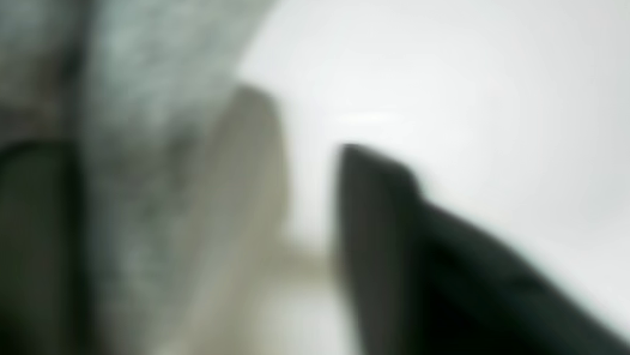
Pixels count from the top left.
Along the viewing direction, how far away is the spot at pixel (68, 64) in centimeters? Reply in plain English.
The spot at pixel (68, 64) lies at roughly 9.7 centimetres from the camera.
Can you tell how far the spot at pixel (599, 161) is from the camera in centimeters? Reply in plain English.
By my estimate, the spot at pixel (599, 161) is 15.8 centimetres from the camera.
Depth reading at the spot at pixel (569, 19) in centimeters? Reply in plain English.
Looking through the camera, the spot at pixel (569, 19) is about 14.6 centimetres away.
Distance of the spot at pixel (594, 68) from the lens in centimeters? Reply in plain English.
From the viewpoint of this photo, the spot at pixel (594, 68) is 15.1 centimetres away.
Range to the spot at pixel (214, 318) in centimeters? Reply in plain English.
The spot at pixel (214, 318) sits 14.5 centimetres from the camera.
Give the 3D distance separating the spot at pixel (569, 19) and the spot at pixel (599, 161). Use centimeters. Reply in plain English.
The spot at pixel (569, 19) and the spot at pixel (599, 161) are 3.3 centimetres apart.
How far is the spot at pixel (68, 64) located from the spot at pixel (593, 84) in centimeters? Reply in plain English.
From the spot at pixel (68, 64) to the spot at pixel (593, 84) it is 11.0 centimetres.
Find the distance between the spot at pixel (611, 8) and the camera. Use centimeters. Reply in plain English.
The z-distance from the camera to the spot at pixel (611, 8) is 14.8 centimetres.
